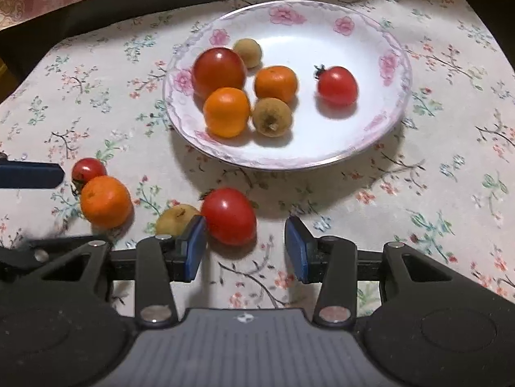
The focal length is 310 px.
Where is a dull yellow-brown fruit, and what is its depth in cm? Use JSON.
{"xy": [270, 116], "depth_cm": 18.8}
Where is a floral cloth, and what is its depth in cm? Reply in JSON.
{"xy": [465, 183], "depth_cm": 16.3}
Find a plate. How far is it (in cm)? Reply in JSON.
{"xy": [299, 35], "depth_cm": 25.8}
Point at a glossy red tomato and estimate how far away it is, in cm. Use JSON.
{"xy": [336, 83], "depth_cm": 19.6}
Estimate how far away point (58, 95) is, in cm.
29.5
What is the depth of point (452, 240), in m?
0.145
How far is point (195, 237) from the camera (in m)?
0.110
